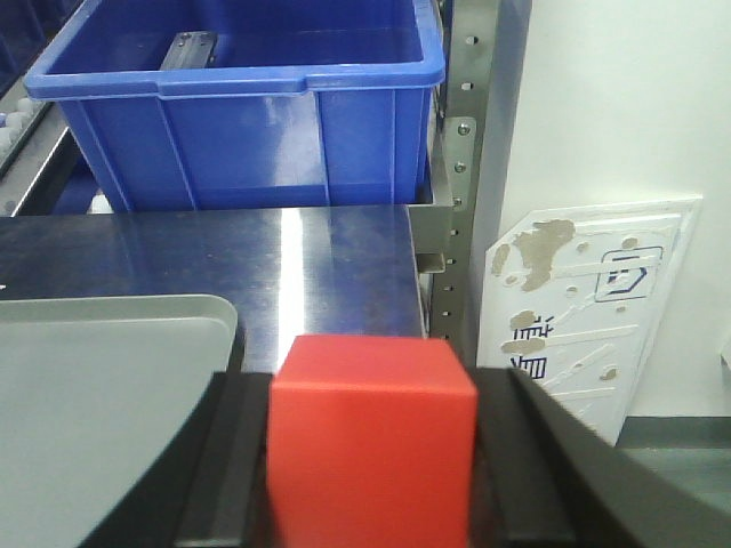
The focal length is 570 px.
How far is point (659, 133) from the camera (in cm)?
77.4
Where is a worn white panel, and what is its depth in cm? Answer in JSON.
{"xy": [583, 308], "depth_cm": 93.7}
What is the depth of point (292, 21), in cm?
80.7
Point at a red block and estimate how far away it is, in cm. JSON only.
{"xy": [371, 401], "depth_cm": 8.6}
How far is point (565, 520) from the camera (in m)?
0.08
